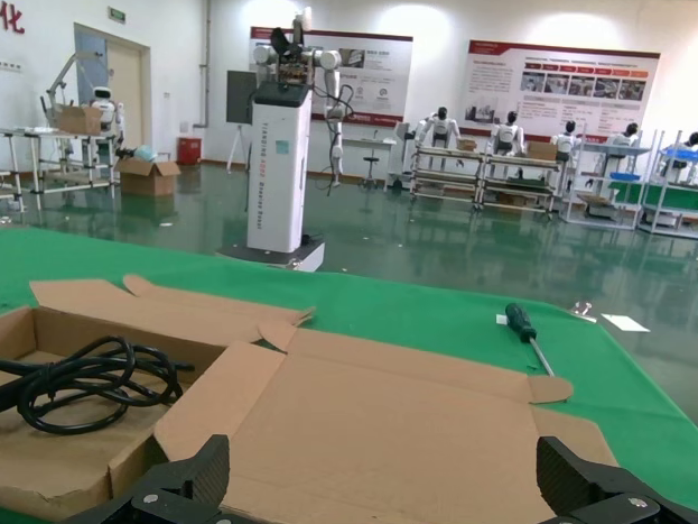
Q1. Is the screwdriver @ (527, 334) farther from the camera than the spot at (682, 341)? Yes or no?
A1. No.

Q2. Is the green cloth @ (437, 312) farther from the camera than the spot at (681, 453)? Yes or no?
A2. Yes.

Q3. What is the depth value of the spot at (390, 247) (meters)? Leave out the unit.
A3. 3.98

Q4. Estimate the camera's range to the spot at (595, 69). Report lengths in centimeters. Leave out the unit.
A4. 584

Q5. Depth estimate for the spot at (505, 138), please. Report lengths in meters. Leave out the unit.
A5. 5.76

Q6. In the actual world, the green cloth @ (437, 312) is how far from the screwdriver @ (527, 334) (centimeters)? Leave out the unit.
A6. 14

